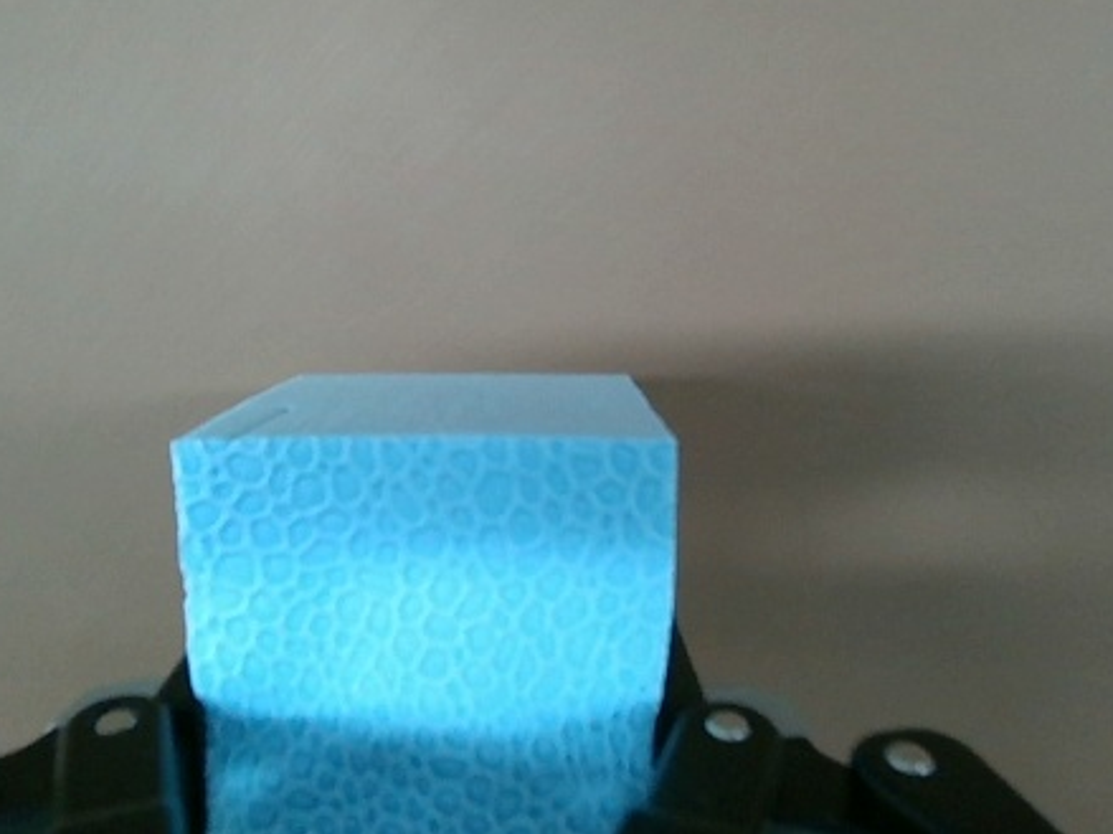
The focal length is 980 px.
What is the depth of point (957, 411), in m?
0.209
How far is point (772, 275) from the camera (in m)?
0.210
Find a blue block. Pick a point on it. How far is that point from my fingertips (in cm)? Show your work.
Where the fingertips would meet: pixel (456, 632), depth ≈ 16.4 cm
Blue block: pixel (427, 561), depth ≈ 11.2 cm
Forward = object depth − fingertip depth = 11.2 − 16.4 = -5.2 cm
Right of the fingertips ≈ 0.0 cm
Down from the fingertips ≈ -2.7 cm
Distance = √(forward² + right² + down²) = √((-5.2)² + 0.0² + (-2.7)²) = 5.9 cm
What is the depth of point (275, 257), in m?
0.219
